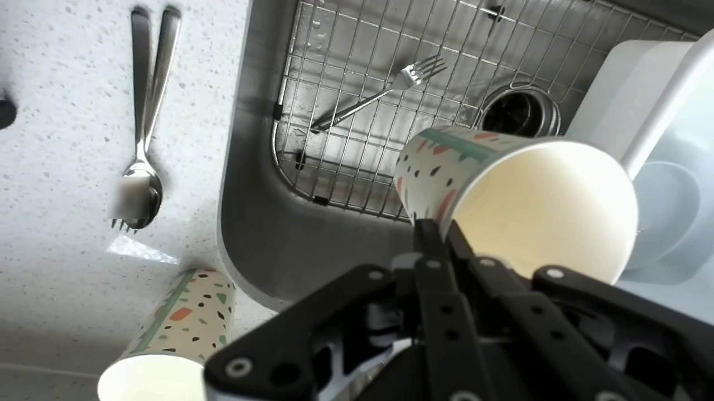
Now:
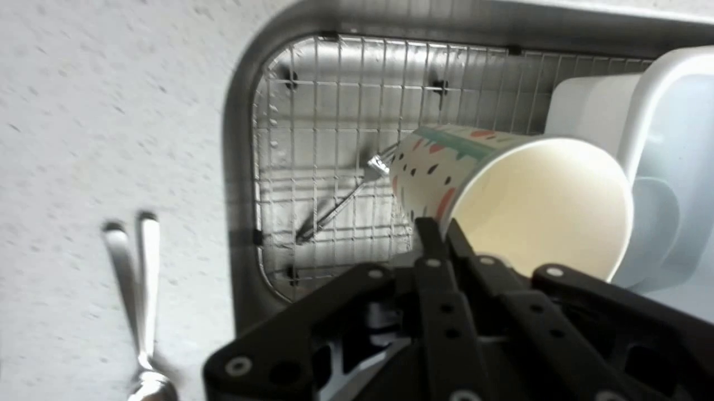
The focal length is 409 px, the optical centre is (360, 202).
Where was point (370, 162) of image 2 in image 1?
[404, 70]
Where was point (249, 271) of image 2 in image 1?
[259, 142]
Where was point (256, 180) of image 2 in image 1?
[290, 54]
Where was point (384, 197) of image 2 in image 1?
[407, 111]
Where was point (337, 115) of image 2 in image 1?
[384, 12]
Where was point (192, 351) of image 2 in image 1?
[185, 159]
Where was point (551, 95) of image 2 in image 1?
[607, 55]
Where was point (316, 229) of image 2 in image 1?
[333, 122]
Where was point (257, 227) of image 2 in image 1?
[279, 102]
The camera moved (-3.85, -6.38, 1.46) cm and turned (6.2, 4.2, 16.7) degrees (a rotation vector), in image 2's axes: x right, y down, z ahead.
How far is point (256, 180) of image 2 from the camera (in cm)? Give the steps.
In image 1: (290, 54)
Lens distortion: small
Without the rotation = (290, 54) rotated by (-6.2, -4.2, -16.7) degrees = (229, 130)
Shift in y = 130 - 180 = -50 px
Pixels from centre = 130 - 202 = -72 px
Depth = (focal length * move down - pixels from centre * move ahead) / shift = (409 * (-6.38) - (-72) * 1.46) / (-50) = (-2609.42 - (-105.12)) / (-50) = -2504.3 / (-50) = 50.1 cm
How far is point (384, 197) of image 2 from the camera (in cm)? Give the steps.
In image 1: (407, 111)
Lens distortion: small
Without the rotation = (407, 111) rotated by (-6.2, -4.2, -16.7) degrees = (355, 151)
Shift in y = 151 - 197 = -46 px
Pixels from centre = 151 - 202 = -51 px
Depth = (focal length * move down - pixels from centre * move ahead) / shift = (409 * (-6.38) - (-51) * 1.46) / (-46) = (-2609.42 - (-74.46)) / (-46) = -2534.96 / (-46) = 55.1 cm
